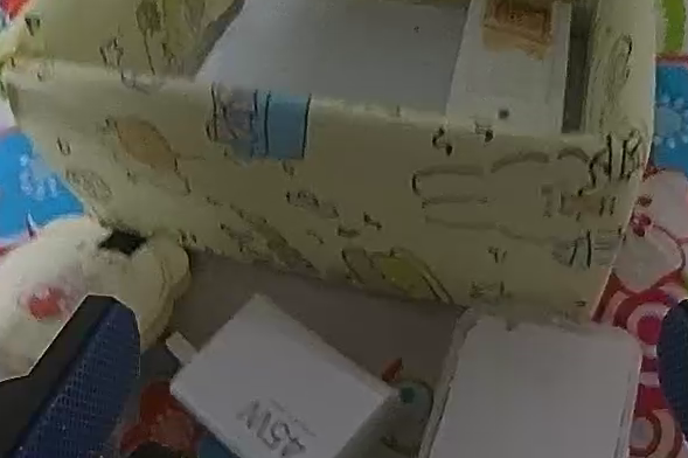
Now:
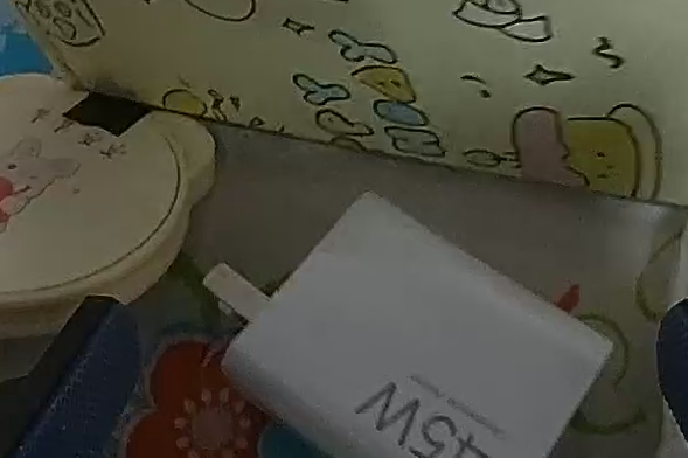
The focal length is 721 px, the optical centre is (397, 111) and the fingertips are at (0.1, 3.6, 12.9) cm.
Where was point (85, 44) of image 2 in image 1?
[104, 200]
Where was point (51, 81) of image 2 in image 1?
[88, 221]
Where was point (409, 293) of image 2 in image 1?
[273, 354]
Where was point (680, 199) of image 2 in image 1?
[465, 303]
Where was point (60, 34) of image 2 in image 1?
[87, 193]
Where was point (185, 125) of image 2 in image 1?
[170, 250]
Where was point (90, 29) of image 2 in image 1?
[104, 192]
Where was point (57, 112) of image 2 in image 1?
[93, 243]
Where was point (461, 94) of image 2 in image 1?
[309, 240]
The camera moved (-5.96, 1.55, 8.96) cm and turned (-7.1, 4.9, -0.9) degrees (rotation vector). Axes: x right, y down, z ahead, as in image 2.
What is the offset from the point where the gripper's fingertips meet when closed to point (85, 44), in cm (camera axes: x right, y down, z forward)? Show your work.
Match in image 1: (104, 200)
Lens distortion: too large to triangulate
Depth ≈ 15.1 cm
Right of the camera ≈ -7.0 cm
Down from the camera ≈ -1.5 cm
Offset = (right, down, depth) − fingertips = (-7.0, -1.5, 15.1) − (0.1, 3.6, 12.9) = (-7.1, -5.1, 2.2) cm
If I closed now, would that point be between the fingertips? no
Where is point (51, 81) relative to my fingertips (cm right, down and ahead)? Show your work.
Match in image 1: (88, 221)
Lens distortion: too large to triangulate
Depth ≈ 17.1 cm
Right of the camera ≈ -8.9 cm
Down from the camera ≈ -0.8 cm
Offset = (right, down, depth) − fingertips = (-8.9, -0.8, 17.1) − (0.1, 3.6, 12.9) = (-9.0, -4.4, 4.2) cm
If I closed now, would that point be between the fingertips? no
